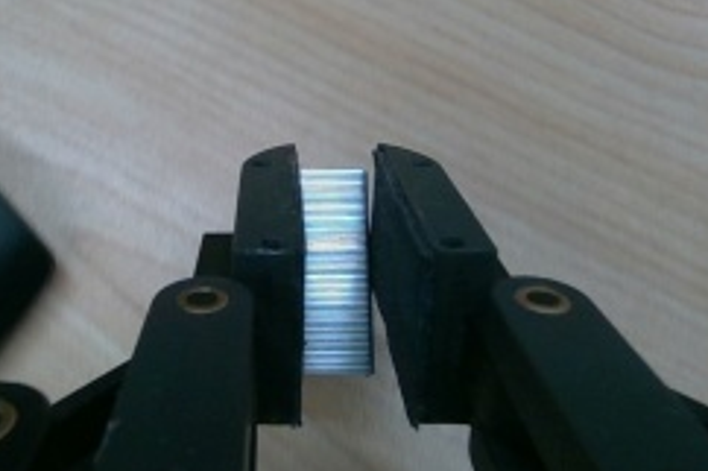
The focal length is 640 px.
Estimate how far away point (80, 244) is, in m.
0.135
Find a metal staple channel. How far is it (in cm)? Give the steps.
Position in the image: (332, 188)
Endpoints: (334, 170), (338, 372)
Size in pixels = sqrt((338 - 334)^2 + (372 - 170)^2) = 202 px
Real size ≈ 3.3 cm
Depth = focal length * real size / size in pixels = 640 * 3.3 / 202 = 10.5 cm
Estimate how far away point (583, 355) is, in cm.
6.1
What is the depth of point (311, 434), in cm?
11.9
